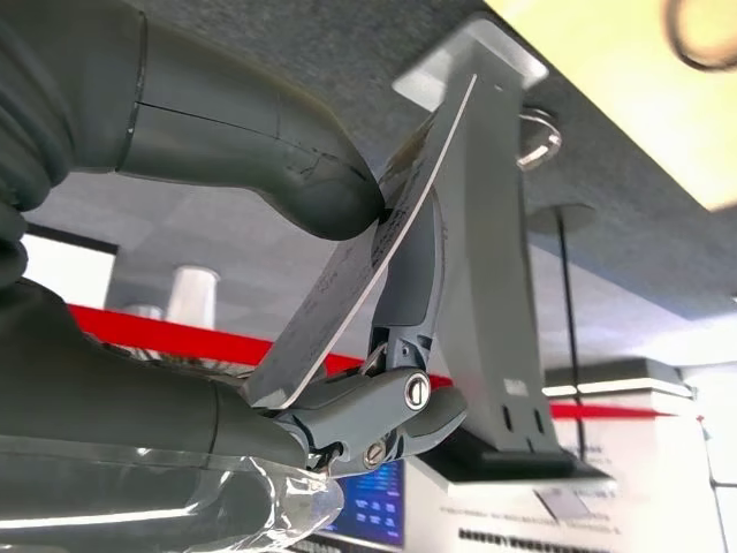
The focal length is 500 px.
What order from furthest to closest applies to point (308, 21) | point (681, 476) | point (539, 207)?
point (681, 476) > point (539, 207) > point (308, 21)

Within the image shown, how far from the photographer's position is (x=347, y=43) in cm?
128.0

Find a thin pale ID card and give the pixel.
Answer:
[361, 270]

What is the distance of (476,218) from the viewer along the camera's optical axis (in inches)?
44.42

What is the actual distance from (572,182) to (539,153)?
1.023 ft

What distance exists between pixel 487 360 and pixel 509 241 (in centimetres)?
34.9

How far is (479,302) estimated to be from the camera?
3.391 ft

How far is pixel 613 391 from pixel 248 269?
4.187 metres

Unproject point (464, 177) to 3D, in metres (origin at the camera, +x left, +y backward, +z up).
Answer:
(-0.219, -1.137, 0.225)

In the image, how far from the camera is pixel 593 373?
5333 millimetres

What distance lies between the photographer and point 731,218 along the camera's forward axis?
2210mm

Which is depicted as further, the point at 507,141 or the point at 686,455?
the point at 686,455

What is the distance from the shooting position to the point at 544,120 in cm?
152.8

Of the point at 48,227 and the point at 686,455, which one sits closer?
the point at 48,227

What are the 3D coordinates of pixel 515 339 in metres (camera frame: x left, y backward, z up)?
(-0.317, -1.072, -0.135)

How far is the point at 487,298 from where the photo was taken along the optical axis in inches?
41.73

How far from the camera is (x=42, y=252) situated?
229.8 centimetres

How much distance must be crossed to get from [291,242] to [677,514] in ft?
14.536
